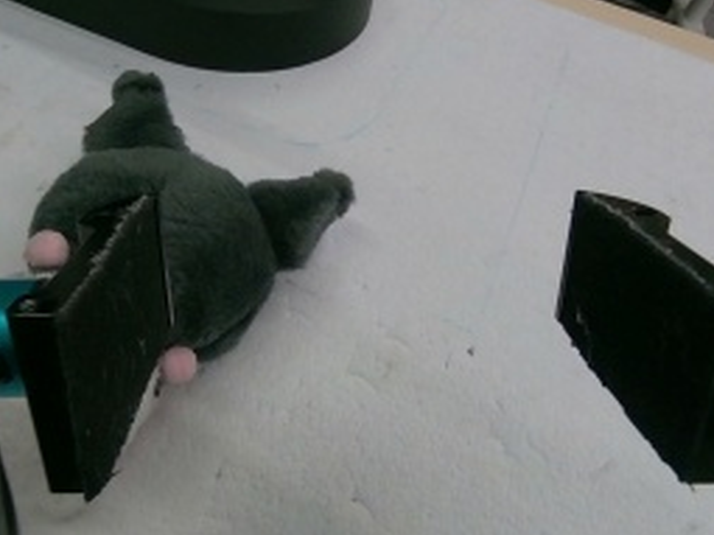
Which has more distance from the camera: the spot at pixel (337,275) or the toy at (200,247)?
the spot at pixel (337,275)
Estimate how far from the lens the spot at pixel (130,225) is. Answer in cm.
9.3 centimetres
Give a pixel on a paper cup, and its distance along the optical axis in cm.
There isn't a paper cup in this view.
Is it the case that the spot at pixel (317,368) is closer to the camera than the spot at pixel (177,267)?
no
